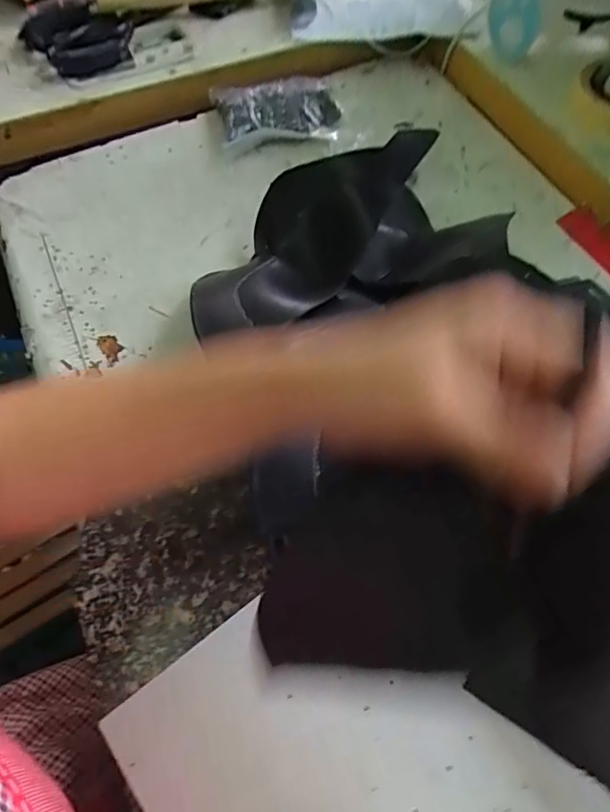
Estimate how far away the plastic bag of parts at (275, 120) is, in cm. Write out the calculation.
Endpoints: (221, 122), (338, 105)
Actual size: about 12.1 cm
Size in pixels = sqrt((338 - 221)^2 + (122 - 105)^2) = 118 px
Focal length: about 520 px
Distance from the camera = focal length * actual size / size in pixels = 520 * 12.1 / 118 = 53.3 cm
